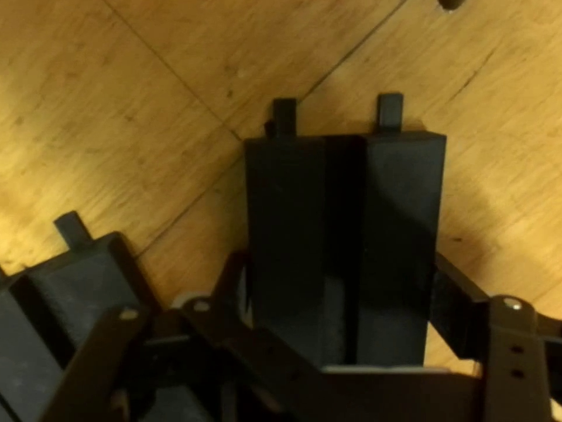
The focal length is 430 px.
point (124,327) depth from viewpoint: 105 millimeters
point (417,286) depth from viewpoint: 152 millimeters
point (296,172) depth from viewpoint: 137 millimeters
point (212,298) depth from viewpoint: 121 millimeters
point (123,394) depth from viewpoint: 86 millimeters
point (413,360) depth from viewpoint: 162 millimeters
